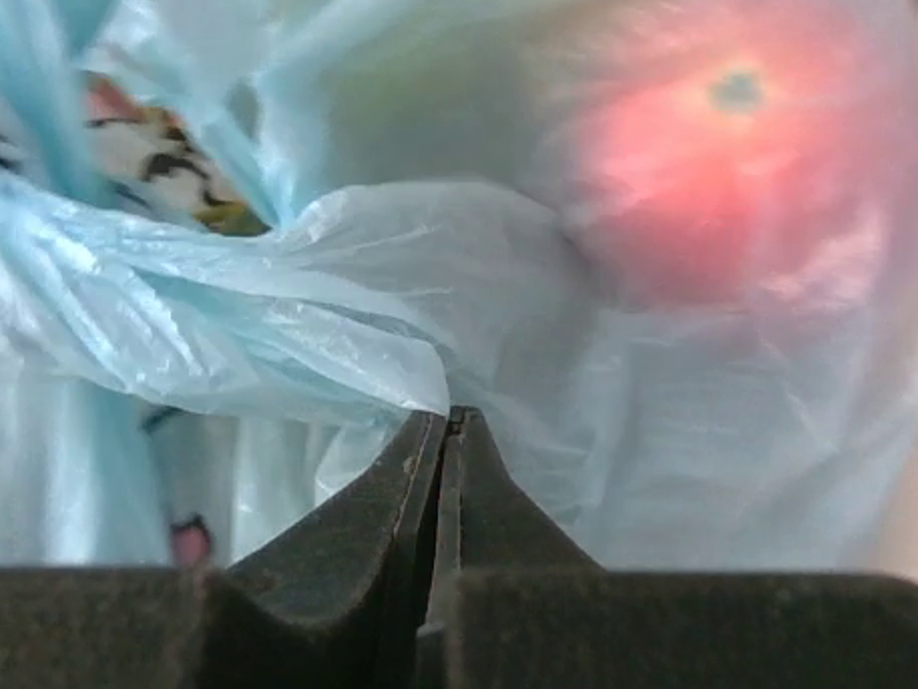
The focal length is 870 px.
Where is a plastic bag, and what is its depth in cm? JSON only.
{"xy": [444, 29], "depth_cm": 16.7}
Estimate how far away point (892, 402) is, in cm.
16.6
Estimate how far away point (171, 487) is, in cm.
17.4
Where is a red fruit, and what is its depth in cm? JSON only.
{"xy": [740, 109], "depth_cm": 16.4}
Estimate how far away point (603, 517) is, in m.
0.167
